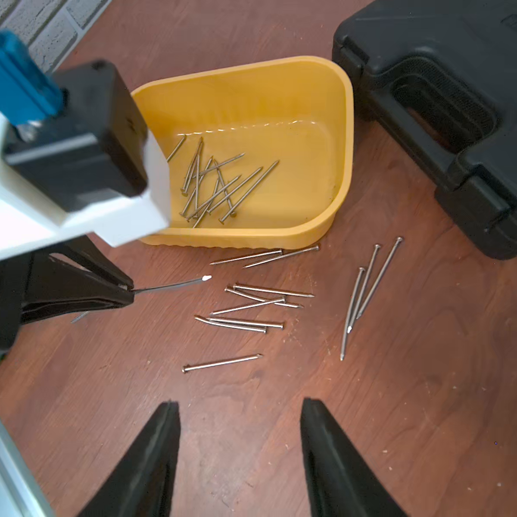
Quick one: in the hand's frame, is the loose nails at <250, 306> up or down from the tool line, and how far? down: 2.9 inches
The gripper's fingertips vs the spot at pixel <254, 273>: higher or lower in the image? lower
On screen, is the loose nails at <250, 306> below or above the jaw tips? above
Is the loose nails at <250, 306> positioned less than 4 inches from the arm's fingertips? no
